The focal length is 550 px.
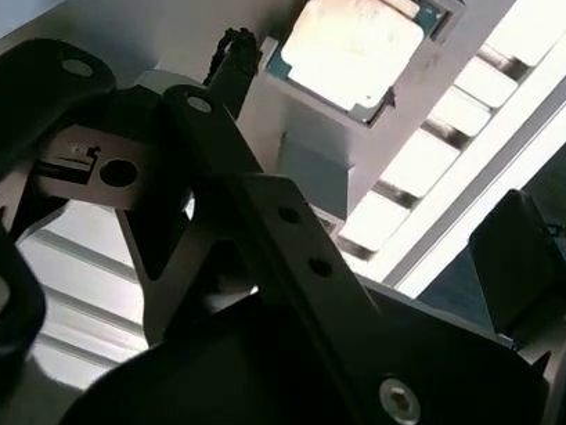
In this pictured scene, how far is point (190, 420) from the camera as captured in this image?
64mm

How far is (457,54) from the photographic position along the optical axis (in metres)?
0.208

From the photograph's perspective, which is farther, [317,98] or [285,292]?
[317,98]

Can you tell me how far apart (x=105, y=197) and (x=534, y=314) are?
3.78 inches

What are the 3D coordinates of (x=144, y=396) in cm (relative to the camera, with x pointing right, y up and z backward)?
(-1.5, -2.0, -6.4)

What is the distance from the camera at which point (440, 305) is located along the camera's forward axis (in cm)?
147.1

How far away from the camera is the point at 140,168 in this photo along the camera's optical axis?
10.4 centimetres

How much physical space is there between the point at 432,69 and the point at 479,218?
0.086m

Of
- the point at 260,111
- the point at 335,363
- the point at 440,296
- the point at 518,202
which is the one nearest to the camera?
the point at 335,363

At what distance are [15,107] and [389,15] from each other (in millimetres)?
138

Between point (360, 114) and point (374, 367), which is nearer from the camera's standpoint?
point (374, 367)

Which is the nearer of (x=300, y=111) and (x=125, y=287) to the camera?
(x=300, y=111)

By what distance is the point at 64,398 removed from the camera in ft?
0.219

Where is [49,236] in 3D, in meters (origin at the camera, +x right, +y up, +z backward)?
(-0.122, -0.012, -0.303)

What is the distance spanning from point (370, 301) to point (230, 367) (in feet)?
0.072

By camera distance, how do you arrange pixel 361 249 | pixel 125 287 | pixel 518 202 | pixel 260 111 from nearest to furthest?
1. pixel 518 202
2. pixel 260 111
3. pixel 361 249
4. pixel 125 287

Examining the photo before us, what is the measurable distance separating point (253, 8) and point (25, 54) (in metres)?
0.124

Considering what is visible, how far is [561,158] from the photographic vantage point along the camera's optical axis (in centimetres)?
115.2

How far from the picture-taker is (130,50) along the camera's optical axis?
22.5 cm

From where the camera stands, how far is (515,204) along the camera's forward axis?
143 millimetres

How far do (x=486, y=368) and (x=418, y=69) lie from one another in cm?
15.3

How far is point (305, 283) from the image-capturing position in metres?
0.078

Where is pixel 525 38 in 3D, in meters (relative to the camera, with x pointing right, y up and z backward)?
(0.098, 0.070, -0.208)
